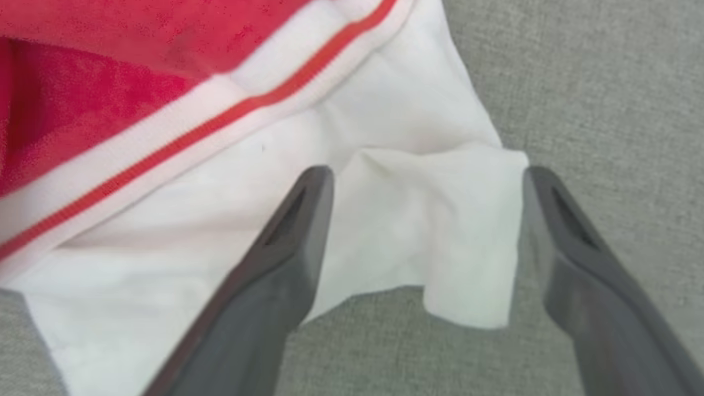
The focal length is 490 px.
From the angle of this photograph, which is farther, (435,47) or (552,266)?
(435,47)

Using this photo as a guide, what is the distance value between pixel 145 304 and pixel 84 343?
1.7 cm

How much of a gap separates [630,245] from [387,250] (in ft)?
0.279

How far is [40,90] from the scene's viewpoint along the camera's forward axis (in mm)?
123

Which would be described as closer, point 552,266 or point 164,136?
point 552,266

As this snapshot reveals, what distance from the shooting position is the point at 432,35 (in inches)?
5.06

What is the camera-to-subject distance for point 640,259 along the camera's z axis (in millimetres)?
152

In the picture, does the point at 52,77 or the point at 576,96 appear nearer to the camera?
the point at 52,77

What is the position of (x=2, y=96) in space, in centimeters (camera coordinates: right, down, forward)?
(-7.5, -2.2, 11.2)

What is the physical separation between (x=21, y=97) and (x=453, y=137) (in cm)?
10.6

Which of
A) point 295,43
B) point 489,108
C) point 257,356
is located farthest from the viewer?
point 489,108

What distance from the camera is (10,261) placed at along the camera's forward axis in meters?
0.125

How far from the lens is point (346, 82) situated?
128 mm

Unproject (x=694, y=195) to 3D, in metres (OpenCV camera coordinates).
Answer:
(0.119, 0.000, 0.155)

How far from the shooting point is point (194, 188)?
0.129 m

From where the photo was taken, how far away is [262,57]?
121mm

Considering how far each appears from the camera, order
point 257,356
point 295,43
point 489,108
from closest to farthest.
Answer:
point 257,356
point 295,43
point 489,108

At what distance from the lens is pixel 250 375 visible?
74 mm

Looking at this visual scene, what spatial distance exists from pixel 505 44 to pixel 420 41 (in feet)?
0.108

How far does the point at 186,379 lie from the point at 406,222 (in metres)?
0.071

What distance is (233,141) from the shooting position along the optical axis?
127mm

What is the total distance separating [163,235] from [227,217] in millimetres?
16

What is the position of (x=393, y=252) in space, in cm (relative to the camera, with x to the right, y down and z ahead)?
(1.1, 1.4, 13.1)
